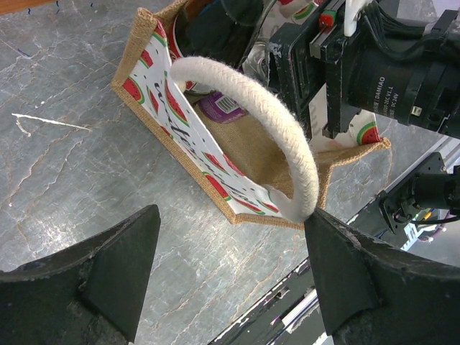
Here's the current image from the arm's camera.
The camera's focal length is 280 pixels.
- Which way is the purple can from the fingertips, left or right, and how far? (Unit: cm)
= 1.3 left
- Which way is the bag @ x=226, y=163 from the fingertips, left or right, and how far? (Unit: cm)
= 0.3 left
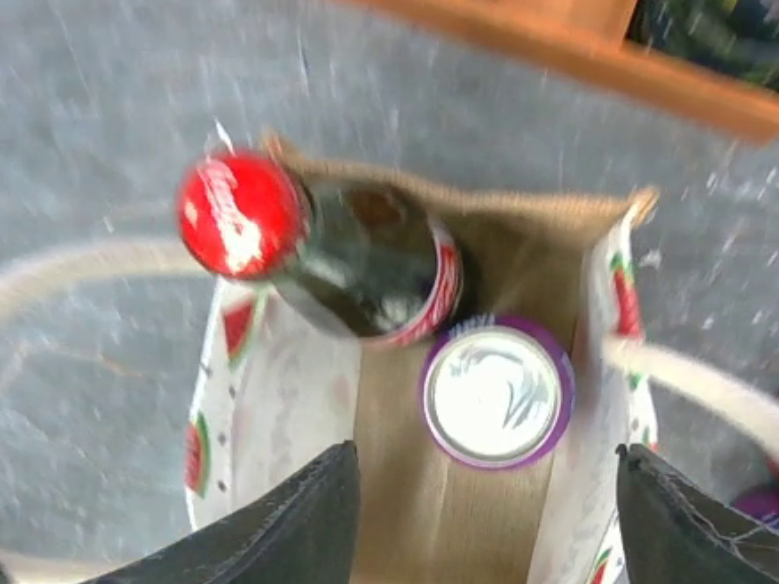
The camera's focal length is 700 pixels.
- Which way is the cola bottle from the fingertips, left or right, and how far? (Unit: cm)
= 3.7 left
